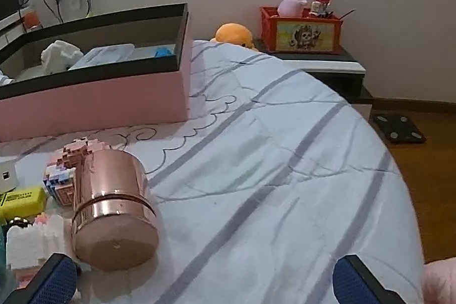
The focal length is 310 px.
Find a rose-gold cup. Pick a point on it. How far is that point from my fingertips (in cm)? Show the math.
Where the fingertips would meet: pixel (204, 255), depth ≈ 12.9 cm
Rose-gold cup: pixel (114, 212), depth ≈ 13.7 cm
Forward = object depth − fingertip depth = 13.7 − 12.9 = 0.8 cm
Right of the fingertips ≈ -4.2 cm
Down from the fingertips ≈ -1.7 cm
Distance = √(forward² + right² + down²) = √(0.8² + (-4.2)² + (-1.7)²) = 4.6 cm
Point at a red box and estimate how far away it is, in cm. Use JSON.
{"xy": [303, 33], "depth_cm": 111.1}
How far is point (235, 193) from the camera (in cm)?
18.6
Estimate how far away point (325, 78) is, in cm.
108.7
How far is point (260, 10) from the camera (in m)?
1.25
